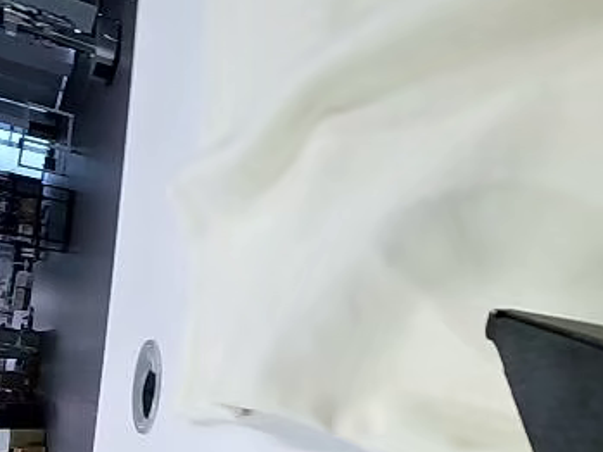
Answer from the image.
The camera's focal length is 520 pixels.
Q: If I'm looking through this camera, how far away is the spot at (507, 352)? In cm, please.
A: Depth: 9.1 centimetres.
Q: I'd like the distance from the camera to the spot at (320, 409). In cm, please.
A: Maybe 19.7 centimetres.
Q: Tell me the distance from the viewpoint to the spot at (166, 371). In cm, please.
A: Estimated at 38.1 centimetres.
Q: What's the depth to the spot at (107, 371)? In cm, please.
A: 51.0 centimetres from the camera.
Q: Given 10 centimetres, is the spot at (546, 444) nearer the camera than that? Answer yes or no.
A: Yes.
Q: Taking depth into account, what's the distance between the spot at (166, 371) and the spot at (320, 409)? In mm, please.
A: It comes to 218 millimetres.
